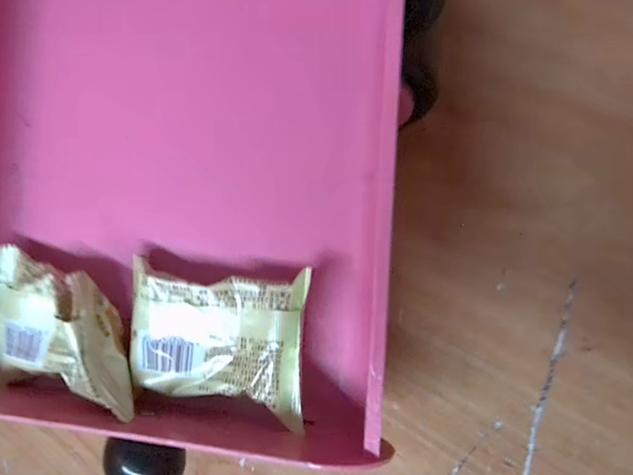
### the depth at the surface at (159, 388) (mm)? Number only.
227

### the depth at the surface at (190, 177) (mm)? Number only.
247

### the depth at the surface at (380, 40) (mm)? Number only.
218

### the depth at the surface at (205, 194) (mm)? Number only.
246

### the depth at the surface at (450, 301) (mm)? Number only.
275

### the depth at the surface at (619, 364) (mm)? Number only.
259

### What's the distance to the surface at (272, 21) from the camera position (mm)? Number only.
242

